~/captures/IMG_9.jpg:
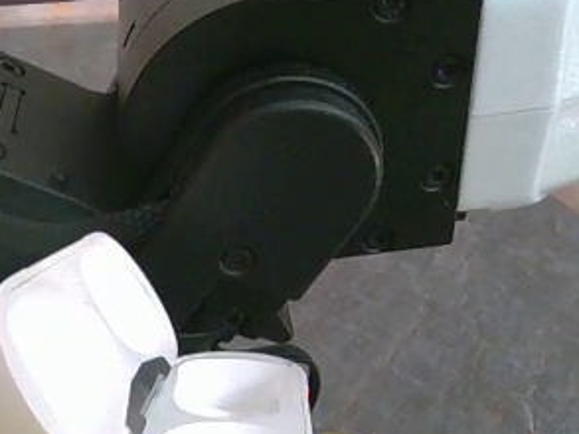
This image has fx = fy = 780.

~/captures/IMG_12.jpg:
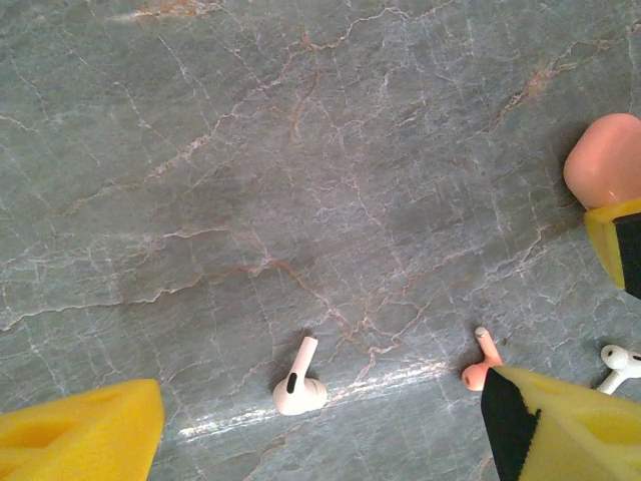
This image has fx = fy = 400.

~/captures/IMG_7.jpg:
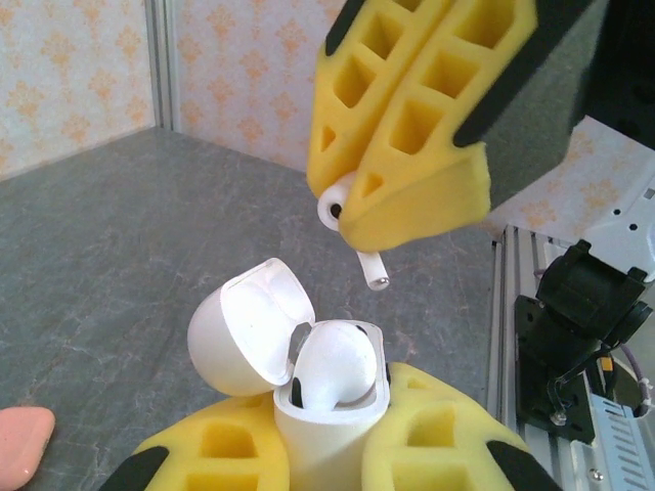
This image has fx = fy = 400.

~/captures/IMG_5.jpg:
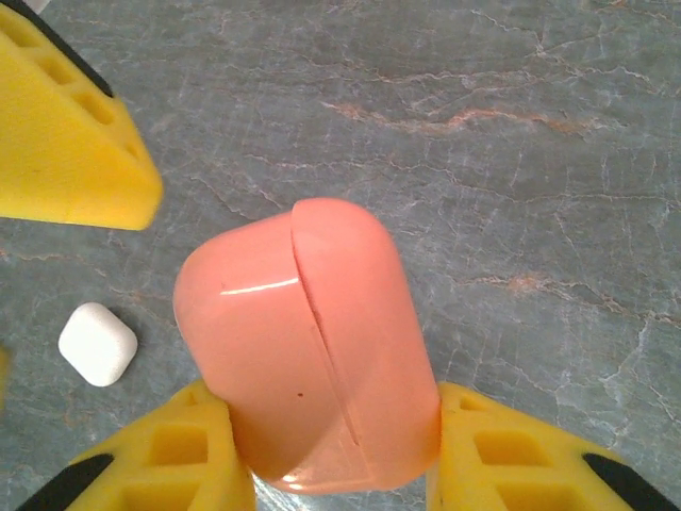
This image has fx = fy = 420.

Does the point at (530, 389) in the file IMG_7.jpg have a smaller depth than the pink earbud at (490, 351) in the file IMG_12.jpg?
Nope
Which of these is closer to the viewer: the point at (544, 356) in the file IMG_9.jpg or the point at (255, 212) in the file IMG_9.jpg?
point at (255, 212) in the file IMG_9.jpg
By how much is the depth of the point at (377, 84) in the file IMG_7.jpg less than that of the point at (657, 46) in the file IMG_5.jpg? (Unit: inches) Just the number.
5.9
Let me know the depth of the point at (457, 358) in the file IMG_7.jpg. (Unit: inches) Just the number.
17.4
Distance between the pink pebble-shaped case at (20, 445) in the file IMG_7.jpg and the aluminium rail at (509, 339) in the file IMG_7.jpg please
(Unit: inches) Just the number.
18.9
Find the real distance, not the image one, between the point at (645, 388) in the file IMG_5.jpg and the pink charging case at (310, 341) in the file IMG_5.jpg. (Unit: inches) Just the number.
8.4
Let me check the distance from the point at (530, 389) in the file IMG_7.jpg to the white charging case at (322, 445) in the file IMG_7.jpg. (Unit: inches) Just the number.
16.8
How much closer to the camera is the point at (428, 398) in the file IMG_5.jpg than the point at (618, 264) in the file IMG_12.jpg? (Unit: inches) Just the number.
3.7
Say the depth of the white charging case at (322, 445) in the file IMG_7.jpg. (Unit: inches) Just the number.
2.6
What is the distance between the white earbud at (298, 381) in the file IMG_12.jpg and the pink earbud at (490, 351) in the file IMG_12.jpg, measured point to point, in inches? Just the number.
3.9
